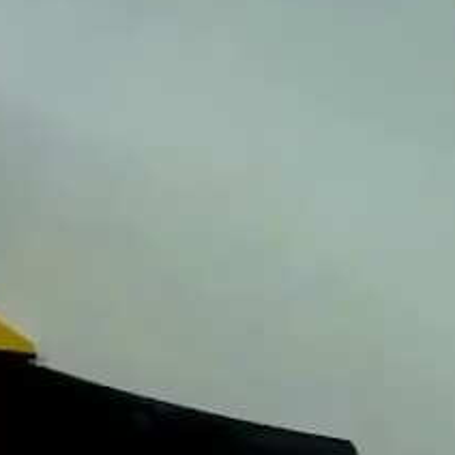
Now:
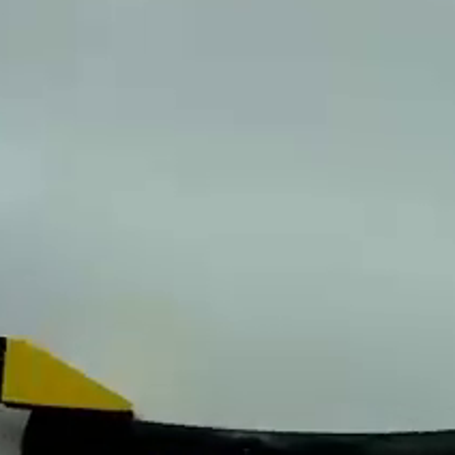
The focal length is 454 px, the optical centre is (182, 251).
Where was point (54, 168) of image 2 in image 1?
[49, 88]
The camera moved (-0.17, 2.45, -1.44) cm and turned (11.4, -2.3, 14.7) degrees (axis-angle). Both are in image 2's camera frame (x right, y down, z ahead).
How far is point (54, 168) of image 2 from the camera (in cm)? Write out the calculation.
Same point in image 1: (49, 88)
Lens distortion: too large to triangulate
Depth: about 23.4 cm
